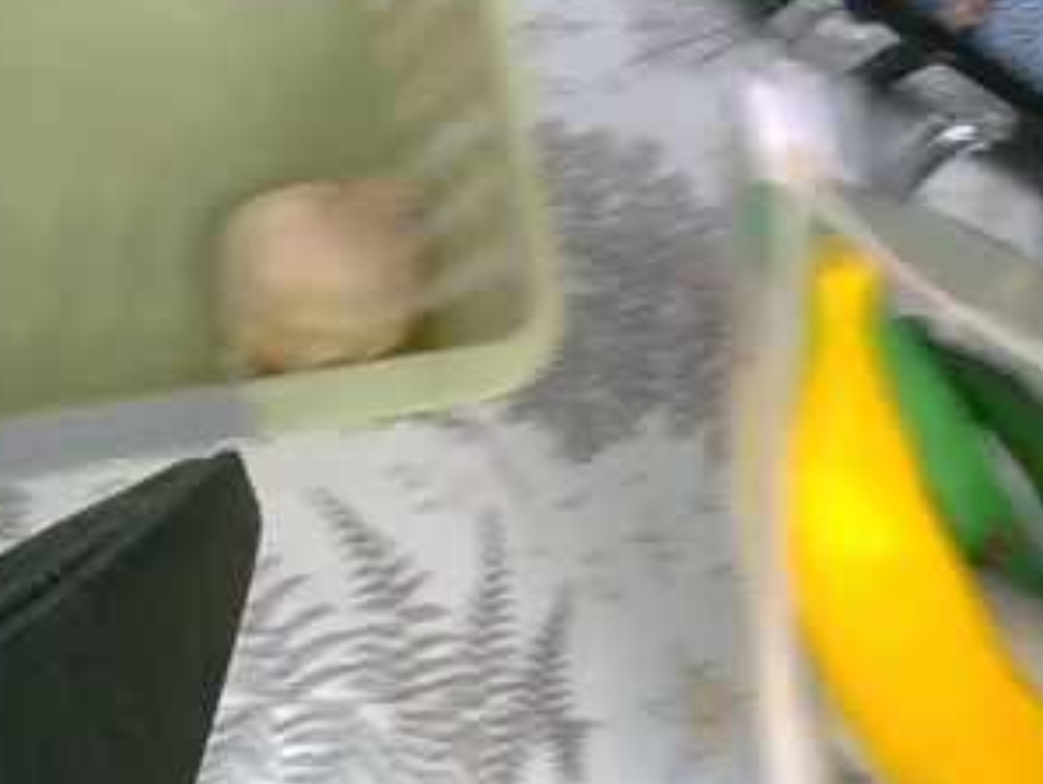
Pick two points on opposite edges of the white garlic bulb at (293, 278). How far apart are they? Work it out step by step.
Physical size: about 4.5 cm
Endpoints: (216, 287), (421, 264)
Apparent size = sqrt((421 - 216)^2 + (287 - 264)^2) = 206 px
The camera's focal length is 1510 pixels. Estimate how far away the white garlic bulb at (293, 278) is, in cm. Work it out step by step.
Depth = focal length * physical size / apparent size = 1510 * 4.5 / 206 = 33.0 cm
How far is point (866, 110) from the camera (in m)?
0.448
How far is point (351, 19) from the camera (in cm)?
37.5
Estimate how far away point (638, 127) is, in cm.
41.4
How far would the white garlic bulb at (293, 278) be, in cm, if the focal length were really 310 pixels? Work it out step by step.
Depth = focal length * physical size / apparent size = 310 * 4.5 / 206 = 6.8 cm
